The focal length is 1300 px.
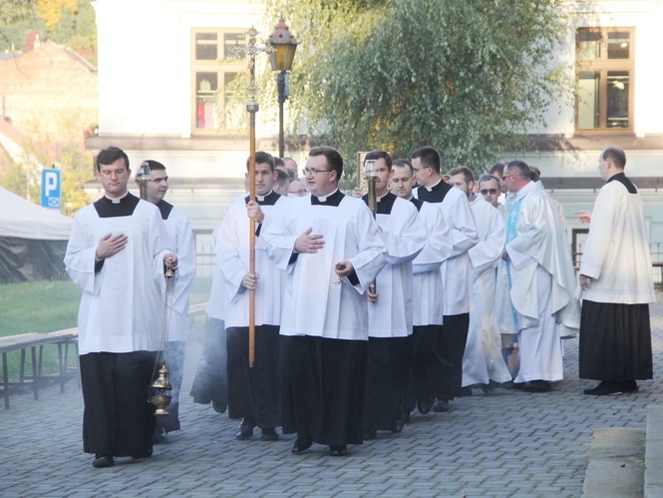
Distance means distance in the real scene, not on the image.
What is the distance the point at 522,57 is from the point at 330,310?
17.2 metres

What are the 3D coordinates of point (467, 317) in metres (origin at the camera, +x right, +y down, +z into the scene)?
(1.17, 0.59, 11.25)

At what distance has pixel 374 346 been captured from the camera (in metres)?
9.49

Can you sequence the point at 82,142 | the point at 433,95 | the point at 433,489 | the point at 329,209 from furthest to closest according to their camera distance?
1. the point at 82,142
2. the point at 433,95
3. the point at 329,209
4. the point at 433,489

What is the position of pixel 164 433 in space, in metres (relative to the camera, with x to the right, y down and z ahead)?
(-1.23, 1.35, 9.57)

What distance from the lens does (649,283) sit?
38.3ft

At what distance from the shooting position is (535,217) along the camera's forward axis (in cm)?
1233

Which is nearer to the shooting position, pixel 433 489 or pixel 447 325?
pixel 433 489

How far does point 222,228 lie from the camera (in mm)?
9859

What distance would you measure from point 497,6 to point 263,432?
15540 millimetres

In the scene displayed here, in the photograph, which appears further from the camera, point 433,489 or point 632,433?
point 632,433

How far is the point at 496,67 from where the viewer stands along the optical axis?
933 inches

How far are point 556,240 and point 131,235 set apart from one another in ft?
17.2

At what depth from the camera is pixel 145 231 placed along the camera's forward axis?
28.2 feet

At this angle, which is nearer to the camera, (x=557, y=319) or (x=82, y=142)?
(x=557, y=319)

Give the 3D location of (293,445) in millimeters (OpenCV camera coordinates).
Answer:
(-259, 1342, 8901)

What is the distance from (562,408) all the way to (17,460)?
4.53m

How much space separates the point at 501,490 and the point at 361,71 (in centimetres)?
1599

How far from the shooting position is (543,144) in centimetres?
2727

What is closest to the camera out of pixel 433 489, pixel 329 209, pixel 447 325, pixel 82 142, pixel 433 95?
pixel 433 489

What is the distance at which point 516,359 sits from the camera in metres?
12.8

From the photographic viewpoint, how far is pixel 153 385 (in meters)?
8.35

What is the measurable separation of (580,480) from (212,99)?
21343 millimetres
